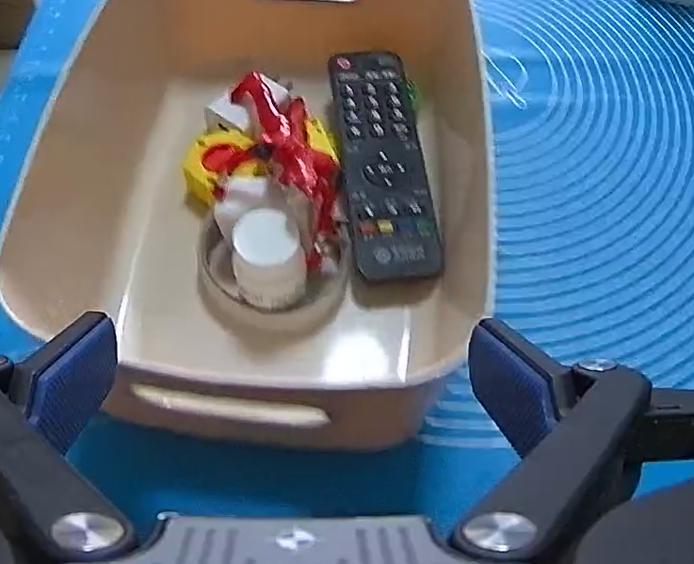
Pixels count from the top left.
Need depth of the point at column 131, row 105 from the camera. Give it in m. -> About 0.400 m from the camera.
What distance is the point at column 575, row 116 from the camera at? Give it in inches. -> I'd say 18.5 in.
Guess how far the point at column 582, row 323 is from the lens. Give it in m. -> It's about 0.388 m away.
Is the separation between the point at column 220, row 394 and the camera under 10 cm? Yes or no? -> no
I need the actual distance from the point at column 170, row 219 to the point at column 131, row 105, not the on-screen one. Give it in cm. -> ~7.3 cm
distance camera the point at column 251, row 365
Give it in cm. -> Approximately 36.8 cm.
